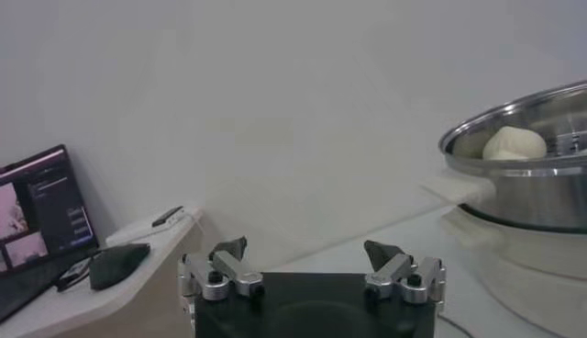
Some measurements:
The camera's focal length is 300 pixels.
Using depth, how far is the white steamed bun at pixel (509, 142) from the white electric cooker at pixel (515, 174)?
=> About 168 mm
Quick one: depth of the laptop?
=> About 689 mm
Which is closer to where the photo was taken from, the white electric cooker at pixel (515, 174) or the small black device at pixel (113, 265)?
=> The white electric cooker
